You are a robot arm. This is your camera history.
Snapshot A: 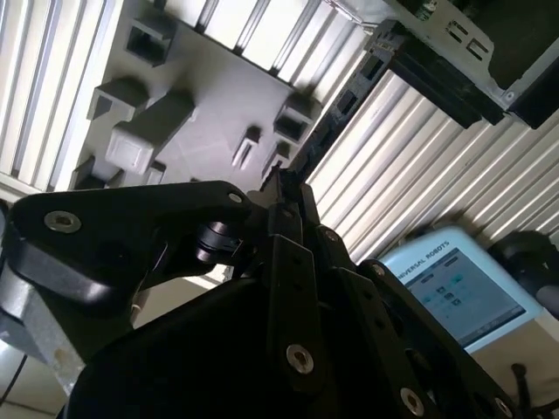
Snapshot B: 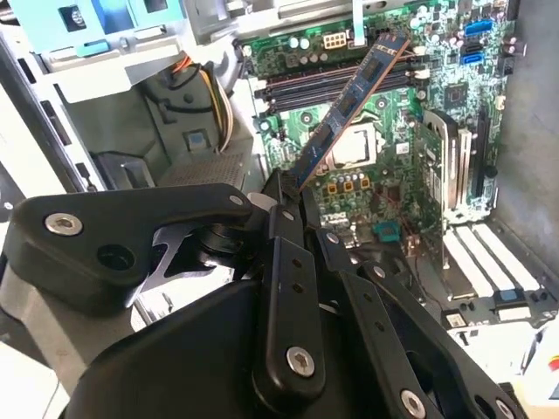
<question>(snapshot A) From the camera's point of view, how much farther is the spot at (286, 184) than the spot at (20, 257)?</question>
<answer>about 83 mm</answer>
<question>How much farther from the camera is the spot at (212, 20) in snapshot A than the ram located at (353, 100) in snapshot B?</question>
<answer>167 mm</answer>
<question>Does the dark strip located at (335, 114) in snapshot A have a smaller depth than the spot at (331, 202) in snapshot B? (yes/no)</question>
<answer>yes</answer>
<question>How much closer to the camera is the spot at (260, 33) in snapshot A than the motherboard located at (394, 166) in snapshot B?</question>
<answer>55 mm</answer>
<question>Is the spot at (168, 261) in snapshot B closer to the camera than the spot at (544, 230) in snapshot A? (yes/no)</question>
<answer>yes</answer>
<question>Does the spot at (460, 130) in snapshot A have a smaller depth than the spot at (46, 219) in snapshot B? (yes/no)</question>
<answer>no</answer>
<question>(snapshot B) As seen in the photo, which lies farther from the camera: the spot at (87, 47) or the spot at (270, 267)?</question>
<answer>the spot at (87, 47)</answer>
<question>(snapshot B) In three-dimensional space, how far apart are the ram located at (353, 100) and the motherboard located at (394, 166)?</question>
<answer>about 245 mm</answer>
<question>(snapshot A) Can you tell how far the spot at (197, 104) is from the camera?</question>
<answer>about 350 mm</answer>
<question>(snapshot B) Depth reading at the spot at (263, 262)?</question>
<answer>about 94 mm</answer>
